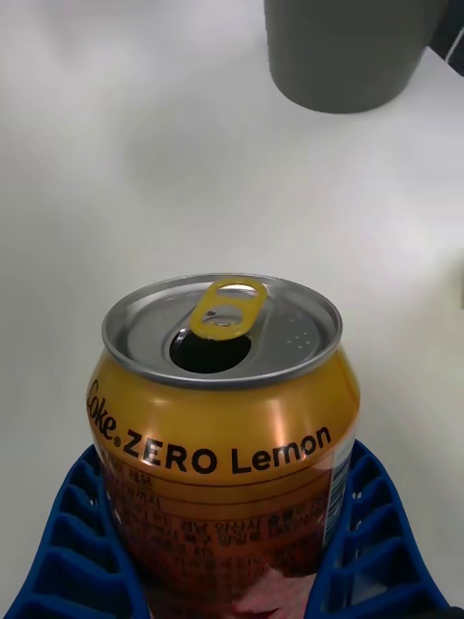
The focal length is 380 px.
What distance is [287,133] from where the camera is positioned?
0.395m

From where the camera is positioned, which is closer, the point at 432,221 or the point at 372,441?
the point at 372,441

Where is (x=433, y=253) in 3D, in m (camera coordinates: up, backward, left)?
(0.051, -0.330, -0.179)

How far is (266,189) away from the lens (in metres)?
0.373

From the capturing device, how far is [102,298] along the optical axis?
0.341 metres

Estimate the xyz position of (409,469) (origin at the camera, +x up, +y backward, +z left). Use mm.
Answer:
(-113, -271, -130)

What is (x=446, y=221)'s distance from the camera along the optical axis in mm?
340

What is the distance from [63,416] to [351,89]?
399 mm

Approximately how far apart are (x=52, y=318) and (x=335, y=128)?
0.337m

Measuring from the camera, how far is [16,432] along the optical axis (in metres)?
0.299

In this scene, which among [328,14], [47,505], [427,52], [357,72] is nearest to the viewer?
[47,505]

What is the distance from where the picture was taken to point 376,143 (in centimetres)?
37.9

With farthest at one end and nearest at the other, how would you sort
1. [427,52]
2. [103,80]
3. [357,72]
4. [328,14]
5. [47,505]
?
[103,80]
[427,52]
[357,72]
[328,14]
[47,505]

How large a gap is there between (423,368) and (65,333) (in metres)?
0.298

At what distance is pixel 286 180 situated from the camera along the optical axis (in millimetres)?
374

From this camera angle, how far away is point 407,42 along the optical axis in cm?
33.2

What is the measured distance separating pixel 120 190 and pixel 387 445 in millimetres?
336

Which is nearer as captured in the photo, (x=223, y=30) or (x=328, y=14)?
(x=328, y=14)

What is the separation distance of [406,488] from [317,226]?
0.225 metres

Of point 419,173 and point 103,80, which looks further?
point 103,80

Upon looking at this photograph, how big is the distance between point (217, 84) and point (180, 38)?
10.2 cm

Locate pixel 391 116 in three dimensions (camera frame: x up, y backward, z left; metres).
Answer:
(0.203, -0.390, -0.169)

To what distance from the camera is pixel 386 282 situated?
32.5cm
